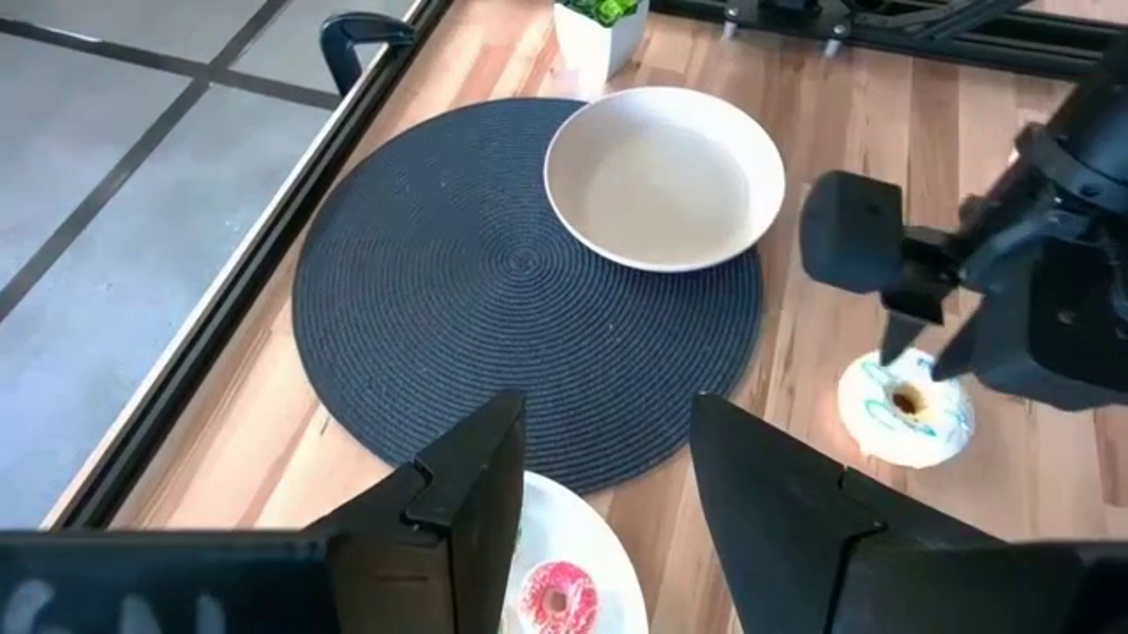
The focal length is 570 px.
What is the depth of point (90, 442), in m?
1.288
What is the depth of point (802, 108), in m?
0.562
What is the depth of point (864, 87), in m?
0.576
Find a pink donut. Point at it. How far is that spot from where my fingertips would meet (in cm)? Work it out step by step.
Where the fingertips would meet: at (621, 422), depth ≈ 11.0 cm
Pink donut: at (557, 590), depth ≈ 34.1 cm
Ahead = object depth - fingertip depth = 34.1 - 11.0 = 23.1 cm
Right of the fingertips ≈ -1.7 cm
Down from the fingertips ≈ 14.2 cm
Straight-line distance = √(ahead² + right² + down²) = √(23.1² + (-1.7)² + 14.2²) = 27.2 cm
